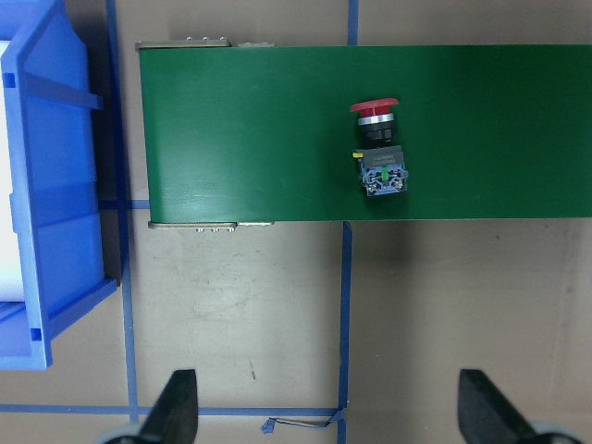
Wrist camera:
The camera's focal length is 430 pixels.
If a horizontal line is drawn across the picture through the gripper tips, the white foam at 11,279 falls above it.
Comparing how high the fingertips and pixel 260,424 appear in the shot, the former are higher.
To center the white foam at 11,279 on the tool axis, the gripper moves 309 millimetres to the left and 31 millimetres down.
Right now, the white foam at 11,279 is 414 millimetres from the gripper tips.
